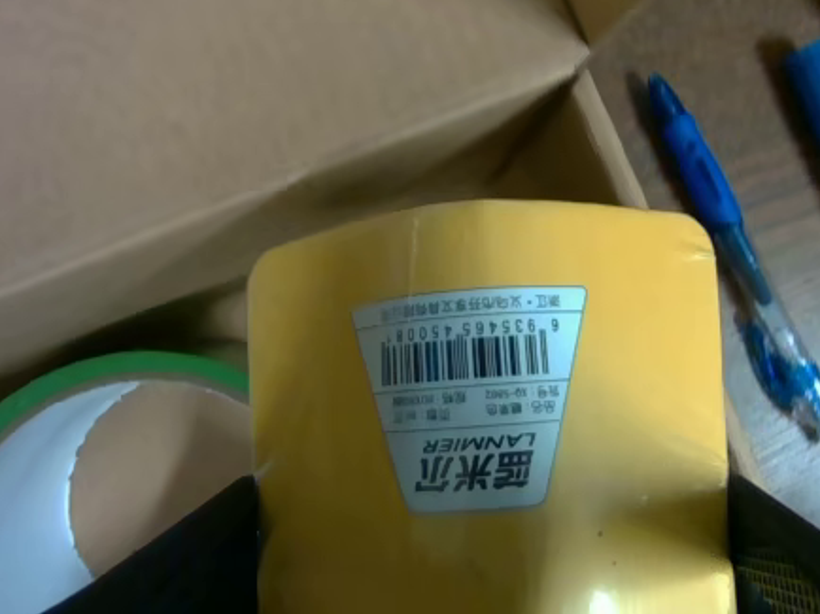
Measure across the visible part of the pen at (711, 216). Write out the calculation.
Actual size: about 13.7 cm
Edges: (648, 85), (817, 434)
Apparent size = sqrt((817 - 648)^2 + (434 - 85)^2) = 388 px
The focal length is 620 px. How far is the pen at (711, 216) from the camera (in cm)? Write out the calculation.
Distance from the camera = focal length * actual size / apparent size = 620 * 13.7 / 388 = 21.9 cm
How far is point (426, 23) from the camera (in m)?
0.095
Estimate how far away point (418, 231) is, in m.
0.077
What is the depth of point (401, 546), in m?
0.074
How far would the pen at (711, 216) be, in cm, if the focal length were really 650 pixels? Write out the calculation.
Distance from the camera = focal length * actual size / apparent size = 650 * 13.7 / 388 = 23.0 cm
